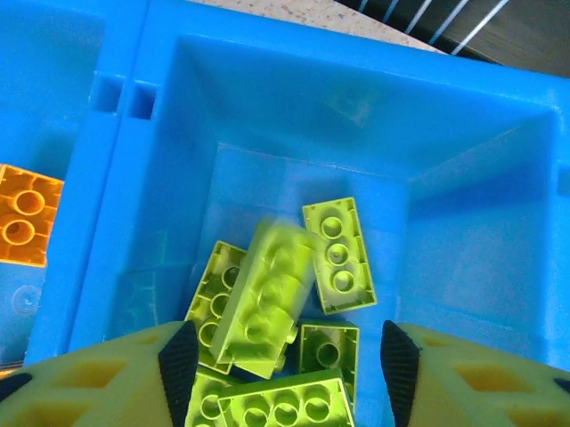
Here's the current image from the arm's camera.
Query: If this shot were printed on clear film and looked at from the back, would the blurred light green lego at column 267, row 298 appear on the left or right of the orange lego at column 25, row 216?
Result: left
Query: Drawing a vertical divider line midway between the blurred light green lego at column 267, row 298 and the divider at column 98, row 196, which side of it is the blurred light green lego at column 267, row 298 on, left or right?
Result: right
Query: Would shoving the divider at column 98, row 196 leftward bring it closer to the middle of the picture?
Result: no
